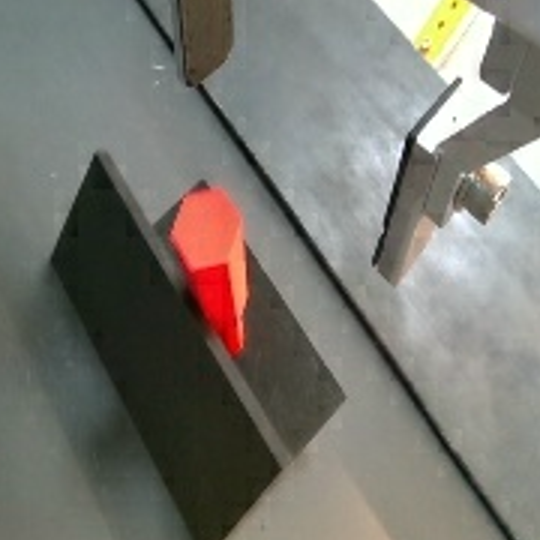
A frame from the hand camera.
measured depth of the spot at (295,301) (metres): 0.340
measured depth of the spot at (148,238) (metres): 0.181
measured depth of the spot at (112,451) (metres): 0.180
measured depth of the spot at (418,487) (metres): 0.308
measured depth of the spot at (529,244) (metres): 0.410
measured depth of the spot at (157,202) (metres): 0.295
